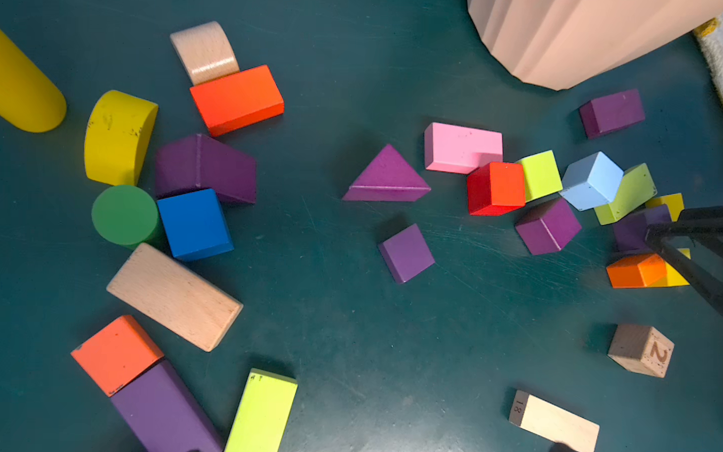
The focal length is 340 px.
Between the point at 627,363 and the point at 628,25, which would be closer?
the point at 628,25

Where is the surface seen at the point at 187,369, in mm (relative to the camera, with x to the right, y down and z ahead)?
(-105, 82, 201)

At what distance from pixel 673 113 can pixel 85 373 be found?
52.8 cm

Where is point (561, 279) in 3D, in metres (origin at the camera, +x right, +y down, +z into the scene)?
(0.171, 0.044, 0.278)

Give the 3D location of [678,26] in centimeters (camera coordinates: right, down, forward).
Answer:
(19.1, -11.1, 20.9)

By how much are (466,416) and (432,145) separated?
18.9cm

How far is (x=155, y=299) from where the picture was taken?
0.178m

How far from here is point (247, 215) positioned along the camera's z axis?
0.224 m

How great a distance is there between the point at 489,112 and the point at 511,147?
0.107 feet

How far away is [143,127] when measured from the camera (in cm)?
20.7

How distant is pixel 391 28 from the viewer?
272 mm

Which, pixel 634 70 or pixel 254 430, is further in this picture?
pixel 634 70

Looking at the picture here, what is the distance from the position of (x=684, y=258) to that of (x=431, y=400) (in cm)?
20.5

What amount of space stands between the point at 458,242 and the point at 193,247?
182 mm

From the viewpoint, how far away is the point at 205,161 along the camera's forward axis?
19.6 centimetres

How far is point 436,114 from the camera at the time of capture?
0.271 metres

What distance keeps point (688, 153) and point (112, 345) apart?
1.674 feet

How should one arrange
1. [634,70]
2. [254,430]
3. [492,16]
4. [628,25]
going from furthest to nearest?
[634,70]
[492,16]
[628,25]
[254,430]

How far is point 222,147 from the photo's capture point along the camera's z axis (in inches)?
8.13

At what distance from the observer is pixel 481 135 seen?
0.850 ft

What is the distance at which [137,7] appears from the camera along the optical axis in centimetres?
22.8

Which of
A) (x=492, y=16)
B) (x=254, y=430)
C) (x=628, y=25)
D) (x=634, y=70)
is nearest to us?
(x=254, y=430)

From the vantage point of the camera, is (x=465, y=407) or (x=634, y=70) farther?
(x=634, y=70)
